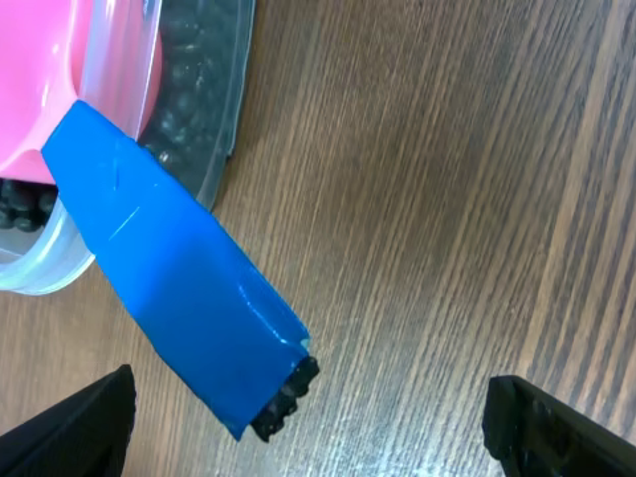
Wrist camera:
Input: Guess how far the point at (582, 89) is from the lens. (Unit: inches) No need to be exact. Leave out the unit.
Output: 5
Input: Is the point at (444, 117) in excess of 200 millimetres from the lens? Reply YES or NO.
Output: NO.
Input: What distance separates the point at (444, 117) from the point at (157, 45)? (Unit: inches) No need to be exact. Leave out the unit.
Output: 3
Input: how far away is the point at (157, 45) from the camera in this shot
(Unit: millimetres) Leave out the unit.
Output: 110
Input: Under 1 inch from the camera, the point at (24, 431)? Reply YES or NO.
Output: NO.
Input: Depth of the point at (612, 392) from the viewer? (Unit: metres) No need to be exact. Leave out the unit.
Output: 0.12
